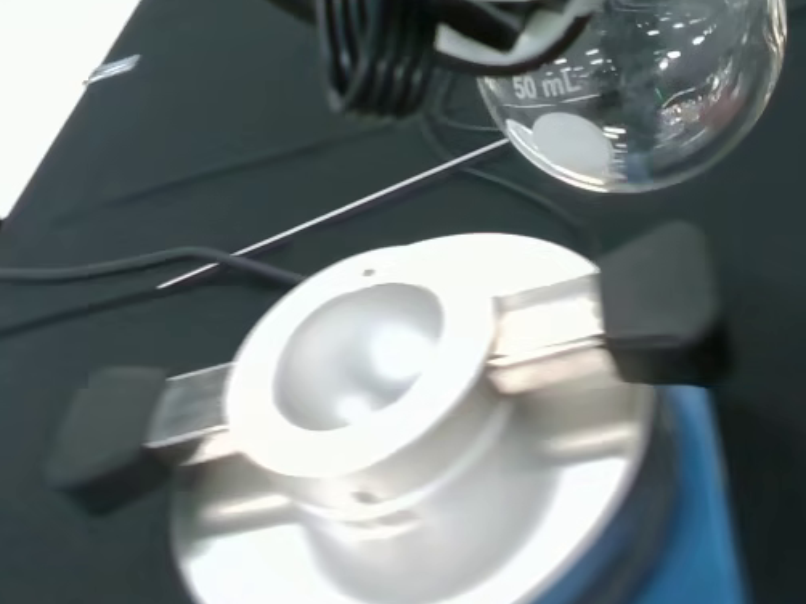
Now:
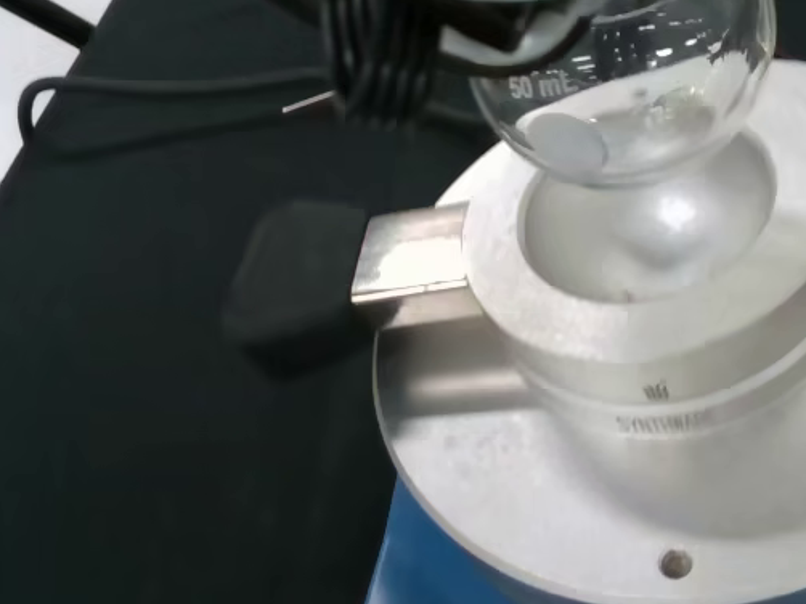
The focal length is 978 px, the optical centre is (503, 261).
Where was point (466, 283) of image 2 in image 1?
[228, 424]
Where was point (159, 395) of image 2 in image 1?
[35, 550]
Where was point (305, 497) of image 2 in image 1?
out of view
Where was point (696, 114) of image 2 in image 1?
moved
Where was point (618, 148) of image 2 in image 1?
moved
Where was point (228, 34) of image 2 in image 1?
[120, 222]
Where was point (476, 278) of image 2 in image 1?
[237, 418]
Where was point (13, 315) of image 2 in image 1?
out of view
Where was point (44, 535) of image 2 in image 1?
out of view
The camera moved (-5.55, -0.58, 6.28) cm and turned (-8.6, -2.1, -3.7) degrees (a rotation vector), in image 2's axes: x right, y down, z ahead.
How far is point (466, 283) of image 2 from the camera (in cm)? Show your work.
In image 1: (228, 424)
Lens distortion: small
Corrected for the turn = (228, 424) rotated by (8.6, 2.1, 3.7) degrees = (264, 258)
Shift in x = 264 - 466 = -202 px
Pixels from centre = 264 - 503 = -239 px
Depth = (focal length · move right - pixels from centre · move ahead) / shift = (978 · (-5.55) - (-239) · 6.28) / (-202) = (-5427.9 - (-1500.92)) / (-202) = -3926.98 / (-202) = 19.4 cm
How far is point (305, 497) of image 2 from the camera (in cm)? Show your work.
In image 1: out of view, so can't triangulate
Depth by eye ≈ 31.8 cm
